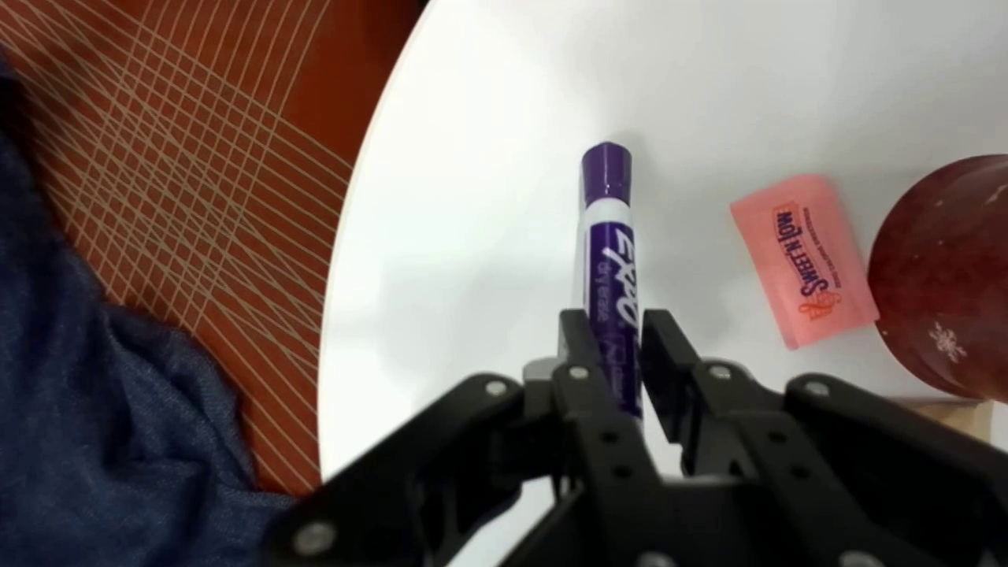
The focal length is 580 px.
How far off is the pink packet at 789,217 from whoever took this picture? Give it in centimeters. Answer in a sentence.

The distance from the camera to the pink packet at 789,217 is 21.9 cm.

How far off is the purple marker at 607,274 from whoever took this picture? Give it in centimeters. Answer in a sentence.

The distance from the camera to the purple marker at 607,274 is 17.8 cm.

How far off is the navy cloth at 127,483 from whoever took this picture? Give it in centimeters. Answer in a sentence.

The distance from the camera to the navy cloth at 127,483 is 46.4 cm.

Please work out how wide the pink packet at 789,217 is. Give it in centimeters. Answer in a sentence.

A grasp on the pink packet at 789,217 requires a jaw opening of about 3.6 cm.

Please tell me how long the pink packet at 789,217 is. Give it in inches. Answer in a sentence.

The maximum extent of the pink packet at 789,217 is roughly 2.4 in.

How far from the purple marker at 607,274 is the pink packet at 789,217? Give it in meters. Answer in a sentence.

Taking depth into account, the pink packet at 789,217 and the purple marker at 607,274 are 0.089 m apart.

